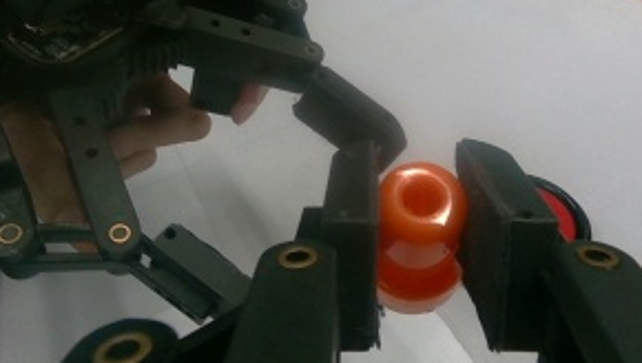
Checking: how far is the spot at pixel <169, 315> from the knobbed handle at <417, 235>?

18.1 centimetres

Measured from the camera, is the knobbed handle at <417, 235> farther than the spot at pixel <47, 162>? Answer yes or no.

no

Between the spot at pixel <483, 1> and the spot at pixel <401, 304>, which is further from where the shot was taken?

the spot at pixel <483, 1>

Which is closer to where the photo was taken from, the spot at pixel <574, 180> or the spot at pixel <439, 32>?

the spot at pixel <574, 180>

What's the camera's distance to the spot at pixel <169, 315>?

23.7 centimetres

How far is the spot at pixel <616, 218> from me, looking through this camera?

22.4 centimetres

